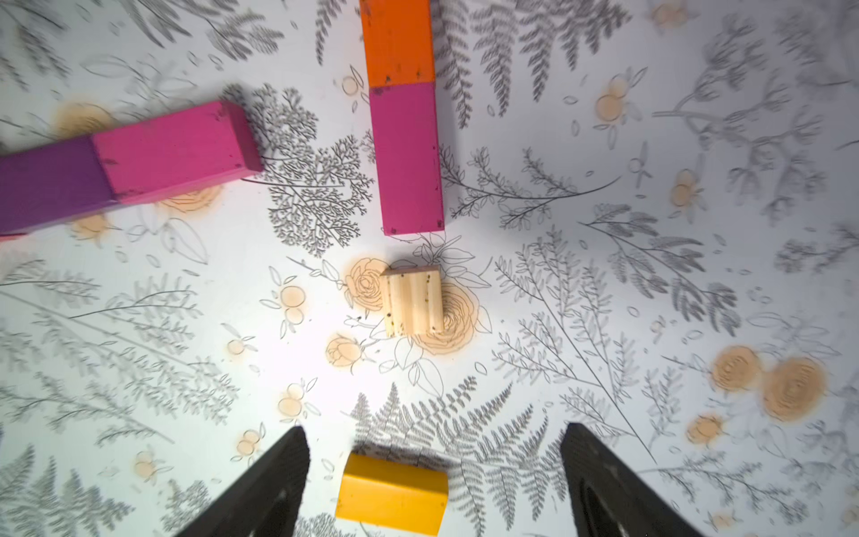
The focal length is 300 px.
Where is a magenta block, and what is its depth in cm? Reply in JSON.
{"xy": [401, 105], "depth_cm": 13.0}
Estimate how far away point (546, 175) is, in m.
0.152
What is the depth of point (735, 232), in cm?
16.0
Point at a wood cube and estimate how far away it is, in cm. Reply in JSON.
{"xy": [413, 312], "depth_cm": 15.1}
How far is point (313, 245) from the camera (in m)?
0.155
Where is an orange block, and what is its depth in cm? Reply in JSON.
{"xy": [398, 21], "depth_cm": 12.5}
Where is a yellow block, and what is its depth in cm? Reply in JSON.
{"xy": [392, 495], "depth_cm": 16.6}
